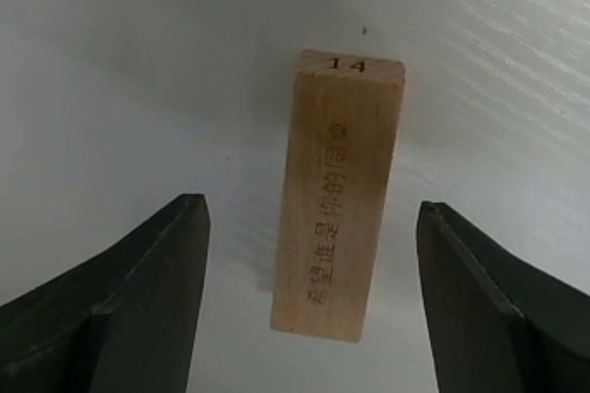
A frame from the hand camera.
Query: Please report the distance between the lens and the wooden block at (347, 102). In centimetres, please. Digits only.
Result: 15
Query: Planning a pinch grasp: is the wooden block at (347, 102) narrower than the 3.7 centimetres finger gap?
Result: Yes
